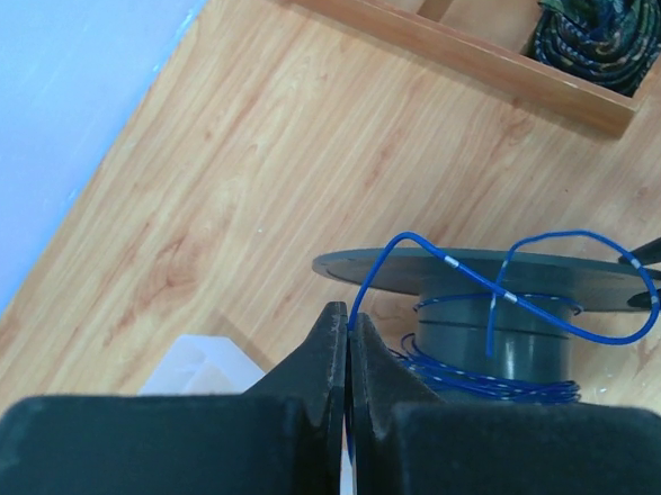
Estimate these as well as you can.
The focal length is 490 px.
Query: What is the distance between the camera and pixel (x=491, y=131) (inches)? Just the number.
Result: 14.9
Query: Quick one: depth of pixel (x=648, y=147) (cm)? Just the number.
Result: 33.8
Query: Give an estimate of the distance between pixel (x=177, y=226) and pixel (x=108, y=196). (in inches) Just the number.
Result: 3.7
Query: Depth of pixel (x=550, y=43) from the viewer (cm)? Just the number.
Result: 32.9
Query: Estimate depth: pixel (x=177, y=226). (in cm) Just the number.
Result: 46.3
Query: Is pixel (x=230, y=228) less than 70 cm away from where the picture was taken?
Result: yes
